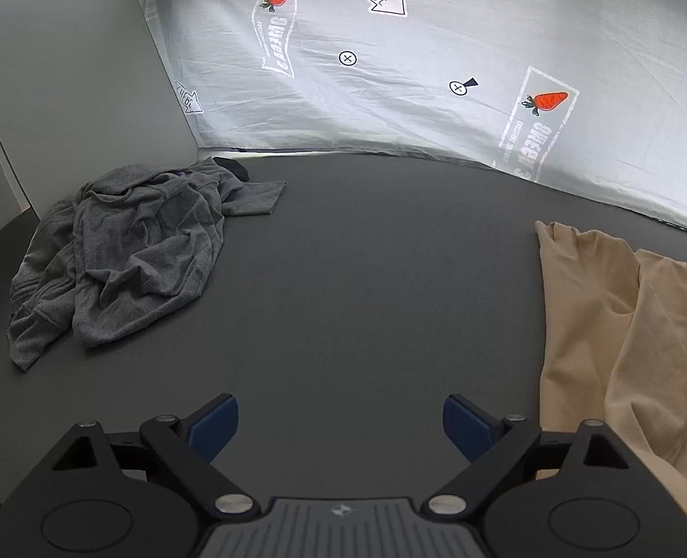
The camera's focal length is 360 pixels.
* **range to pixel (333, 230):** 46.2 cm
* **closer to viewer pixel (399, 259) vs pixel (455, 467):** pixel (455, 467)
* **pixel (309, 165) depth beyond pixel (555, 135):** 16.8 cm
* **pixel (119, 332) camera depth:** 33.8 cm
